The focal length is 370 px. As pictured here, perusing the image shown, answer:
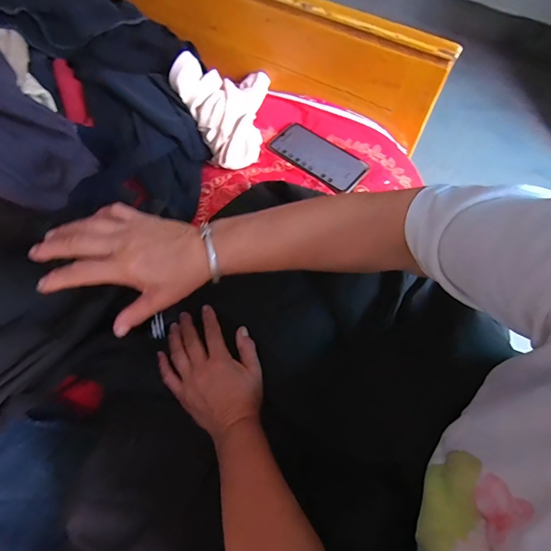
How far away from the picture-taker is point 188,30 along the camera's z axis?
65.5 cm

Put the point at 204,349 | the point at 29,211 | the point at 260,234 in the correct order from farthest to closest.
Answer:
1. the point at 29,211
2. the point at 204,349
3. the point at 260,234

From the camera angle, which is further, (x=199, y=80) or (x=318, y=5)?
(x=199, y=80)

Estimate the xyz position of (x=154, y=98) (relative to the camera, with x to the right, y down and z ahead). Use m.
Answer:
(-0.191, -0.281, 0.580)

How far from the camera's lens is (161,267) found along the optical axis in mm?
335

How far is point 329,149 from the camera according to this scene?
1.964 ft

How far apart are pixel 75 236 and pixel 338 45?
1.526ft

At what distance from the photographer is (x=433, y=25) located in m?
1.894

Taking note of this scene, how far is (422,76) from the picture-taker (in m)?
0.519

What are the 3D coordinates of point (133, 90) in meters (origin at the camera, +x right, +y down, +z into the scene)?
(-0.223, -0.291, 0.576)

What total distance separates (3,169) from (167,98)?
10.13 inches

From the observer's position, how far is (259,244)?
33.9 cm

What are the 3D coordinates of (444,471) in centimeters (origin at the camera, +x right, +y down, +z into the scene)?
(13.5, 15.6, 29.3)

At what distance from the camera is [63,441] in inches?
15.55

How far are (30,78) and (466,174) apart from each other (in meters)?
1.367

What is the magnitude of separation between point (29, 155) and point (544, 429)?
24.55 inches

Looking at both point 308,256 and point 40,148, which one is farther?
point 40,148

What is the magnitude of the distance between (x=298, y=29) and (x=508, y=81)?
4.227ft

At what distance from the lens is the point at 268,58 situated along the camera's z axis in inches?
24.52

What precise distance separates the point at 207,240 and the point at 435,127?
4.347 feet

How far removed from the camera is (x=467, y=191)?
0.982ft

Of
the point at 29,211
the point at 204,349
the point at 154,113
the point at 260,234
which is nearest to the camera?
the point at 260,234

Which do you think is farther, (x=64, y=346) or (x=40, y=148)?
(x=40, y=148)
